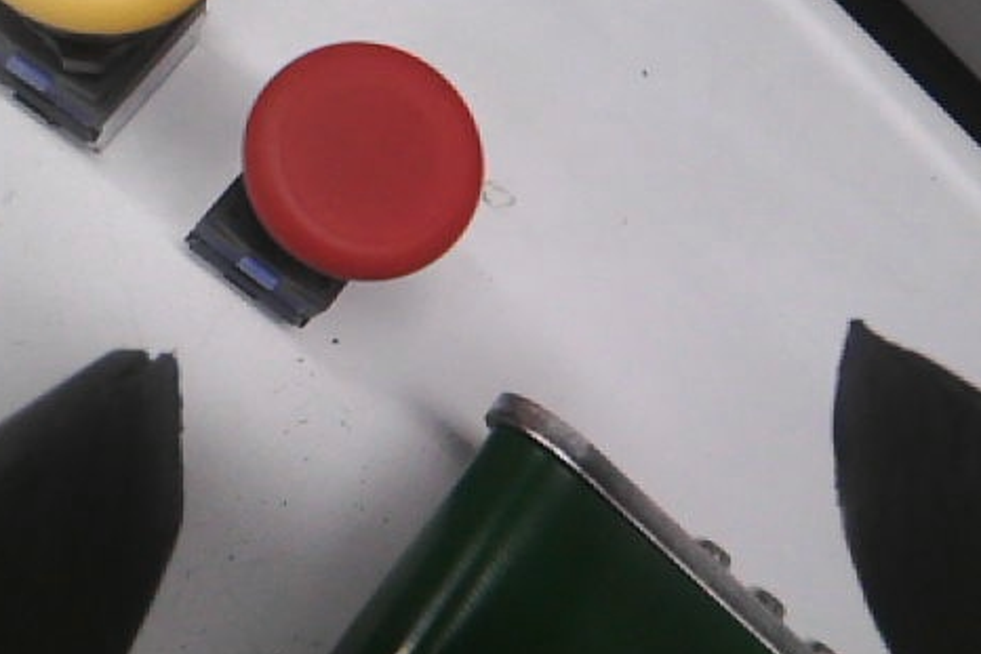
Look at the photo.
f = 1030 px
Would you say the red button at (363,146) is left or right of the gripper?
Left
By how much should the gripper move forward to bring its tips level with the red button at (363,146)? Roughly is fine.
Approx. 6 cm
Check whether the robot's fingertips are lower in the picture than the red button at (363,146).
Yes
